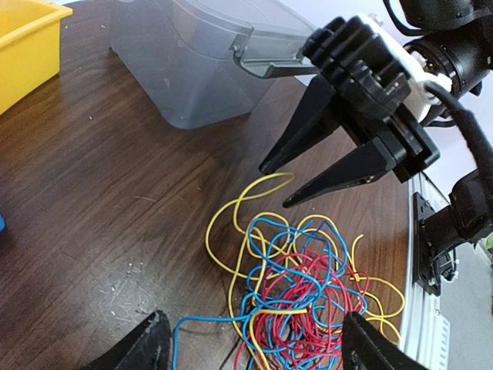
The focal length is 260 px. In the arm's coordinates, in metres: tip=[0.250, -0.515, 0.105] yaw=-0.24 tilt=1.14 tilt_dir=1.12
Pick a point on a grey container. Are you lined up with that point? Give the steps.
Grey container: pixel (196, 54)
Where the gripper would land if lowered straight down: (199, 342)
Gap right in the picture ~ -0.057 m
Gap up in the picture ~ 0.178 m
Picture right, in the arm's axes = (cos(yaw), sin(yaw)) = (cos(-0.24), sin(-0.24)) = (0.971, -0.238)
Picture up, in the arm's axes = (-sin(yaw), cos(yaw)) = (0.238, 0.971)
Move = gap right * picture right + gap up * picture up = -0.057 * (0.971, -0.238) + 0.178 * (0.238, 0.971) = (-0.013, 0.186) m
Goal = tip + move = (0.250, -0.515) + (-0.013, 0.186) = (0.237, -0.329) m
Length of the move = sqrt((-0.013)**2 + 0.186**2) = 0.186 m
Lined up (within 0.02 m)? 0.186 >= 0.02, so no
